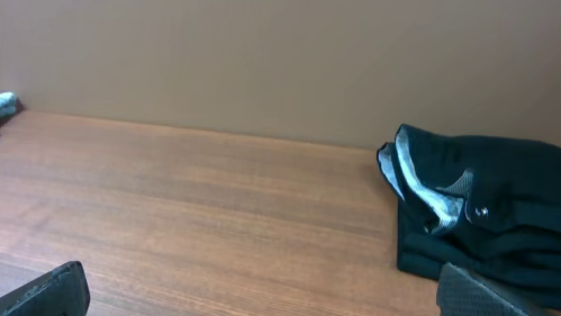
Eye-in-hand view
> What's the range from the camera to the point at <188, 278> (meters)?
It's 0.350 meters away.
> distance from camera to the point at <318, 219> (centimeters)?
Roughly 43.9 centimeters.
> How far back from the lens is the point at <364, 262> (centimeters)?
Roughly 37.6 centimeters from the viewpoint.
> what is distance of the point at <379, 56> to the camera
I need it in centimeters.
Depth: 54.3 centimeters.
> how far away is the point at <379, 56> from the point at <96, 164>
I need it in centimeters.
That's roughly 46.0 centimeters.
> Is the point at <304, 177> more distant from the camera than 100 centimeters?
No.
